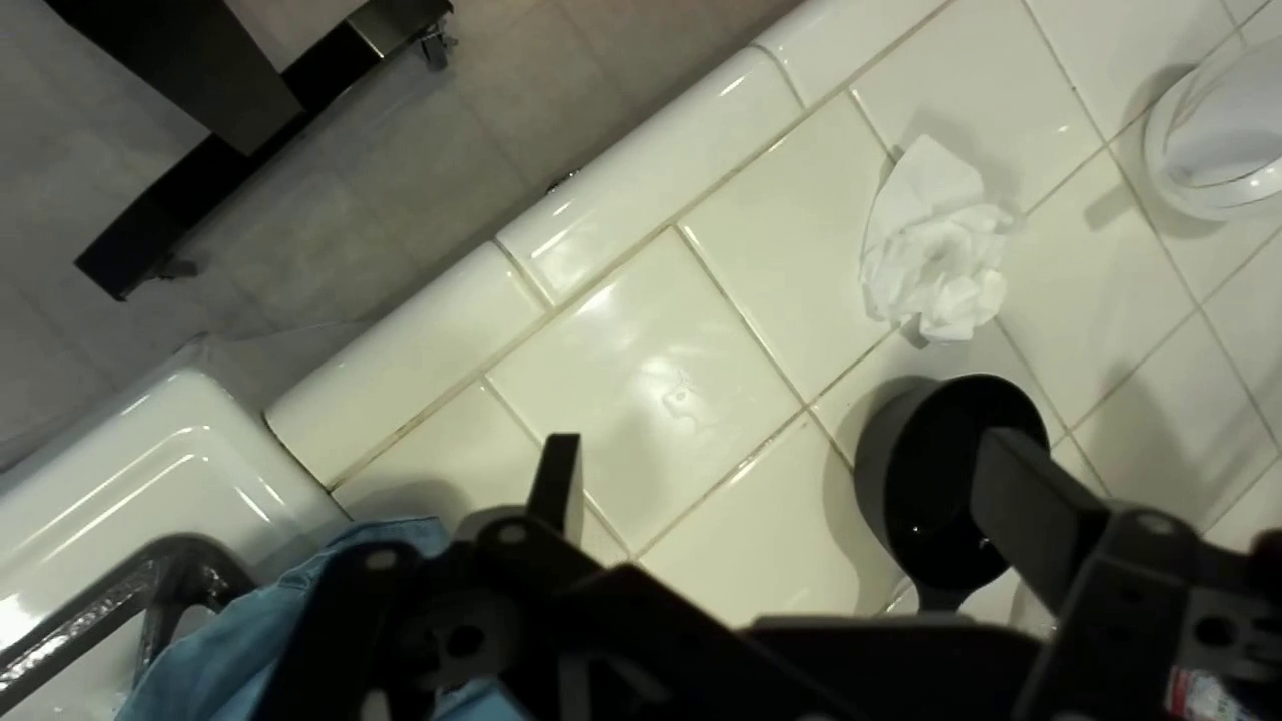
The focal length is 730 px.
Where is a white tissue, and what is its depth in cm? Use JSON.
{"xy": [936, 241], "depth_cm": 36.2}
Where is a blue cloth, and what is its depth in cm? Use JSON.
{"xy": [206, 679], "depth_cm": 26.3}
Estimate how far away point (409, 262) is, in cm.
117.9
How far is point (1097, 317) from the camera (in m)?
0.403
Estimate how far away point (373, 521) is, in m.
0.315
